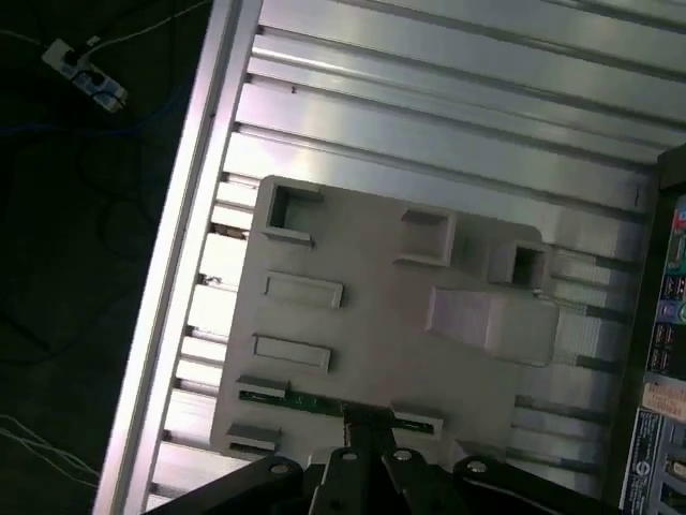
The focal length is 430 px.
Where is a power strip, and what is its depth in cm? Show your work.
Pixel: (105, 91)
Edge pixels: (49, 48), (123, 105)
Size in the image = √((123 - 49)² + (105 - 48)²) = 93 px
Actual size ≈ 24.8 cm
Depth = focal length · actual size / size in the image = 430 · 24.8 / 93 = 114.7 cm
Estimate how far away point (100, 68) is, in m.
1.15
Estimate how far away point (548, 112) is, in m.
0.33
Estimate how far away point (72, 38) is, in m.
1.15
